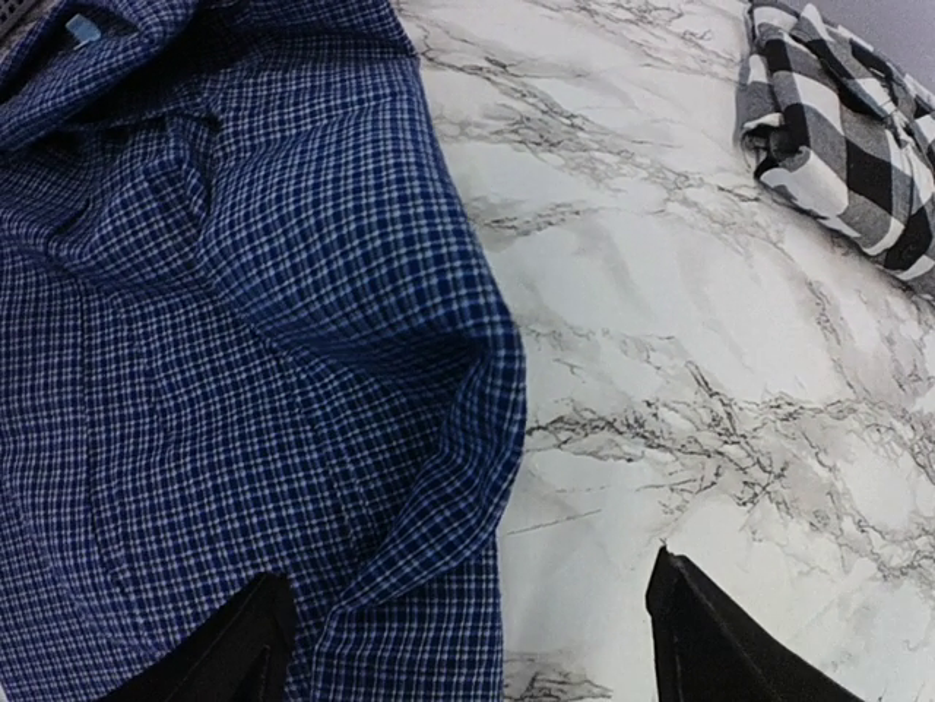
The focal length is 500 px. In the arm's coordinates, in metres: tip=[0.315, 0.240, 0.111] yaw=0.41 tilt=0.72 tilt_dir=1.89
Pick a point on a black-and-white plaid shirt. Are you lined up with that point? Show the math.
Black-and-white plaid shirt: pixel (836, 123)
Going straight down, the gripper lands at: (446, 562)
Error right in the picture: about 0.225 m
Error up in the picture: about 0.202 m
Picture right, in the arm's axes = (cos(yaw), sin(yaw)) = (cos(0.41), sin(0.41)) = (0.917, 0.399)
Picture up, in the arm's axes = (-sin(yaw), cos(yaw)) = (-0.399, 0.917)
Move = error right * picture right + error up * picture up = 0.225 * (0.917, 0.399) + 0.202 * (-0.399, 0.917) = (0.126, 0.275) m
Goal = tip + move = (0.315, 0.240) + (0.126, 0.275) = (0.441, 0.515) m
Length of the move = sqrt(0.126^2 + 0.275^2) = 0.302 m
Lined up (within 0.02 m)? 0.302 >= 0.02, so no
